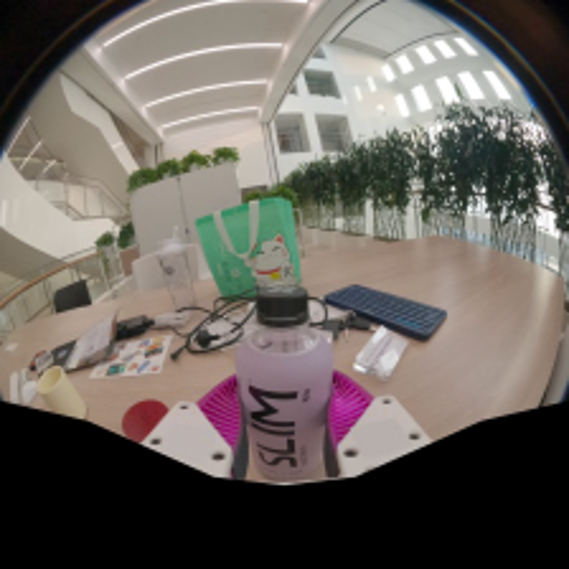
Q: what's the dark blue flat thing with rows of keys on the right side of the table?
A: It's a keyboard.
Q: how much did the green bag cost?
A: Can't tell from the photo.
Q: Under 890 centimeters from the camera, the spot at (295,115)?
A: Yep.
Q: What's the z-distance of the spot @ (184,174) from the camera? Use centimeters.
A: The camera is 247.5 centimeters from the spot @ (184,174).
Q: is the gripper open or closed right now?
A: It isn't fully closed, its magenta jaws are apart on either side of the purple bottle.
